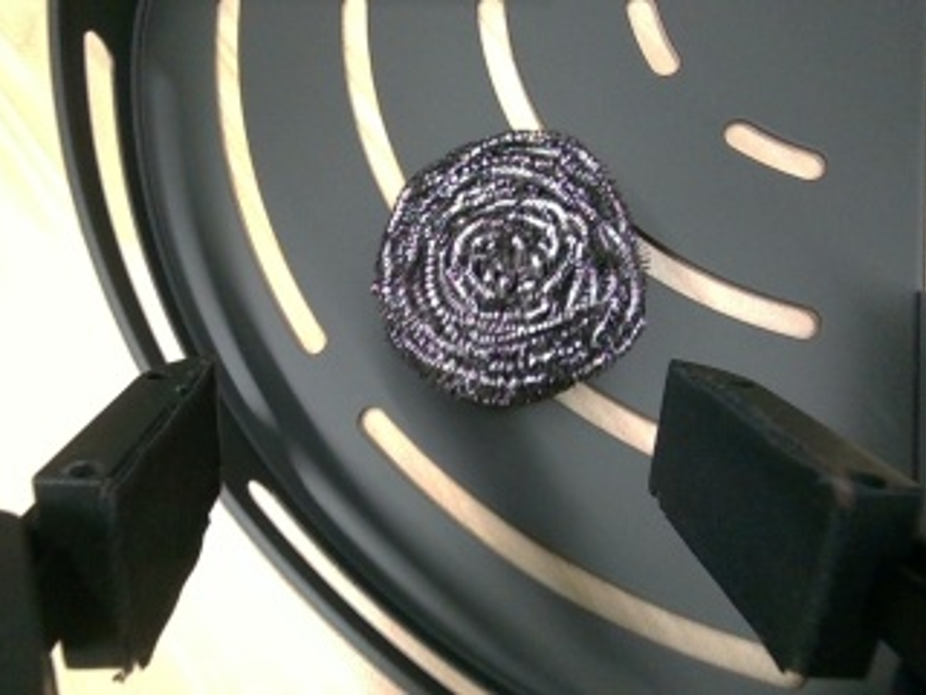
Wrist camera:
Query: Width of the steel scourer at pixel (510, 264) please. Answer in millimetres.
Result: Roughly 55 millimetres.
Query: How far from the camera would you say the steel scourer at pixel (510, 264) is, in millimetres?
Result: Close to 128 millimetres.
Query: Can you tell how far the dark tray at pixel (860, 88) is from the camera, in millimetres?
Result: 158 millimetres from the camera.
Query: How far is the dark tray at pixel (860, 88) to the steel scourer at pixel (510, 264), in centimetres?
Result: Approximately 11.2 centimetres.
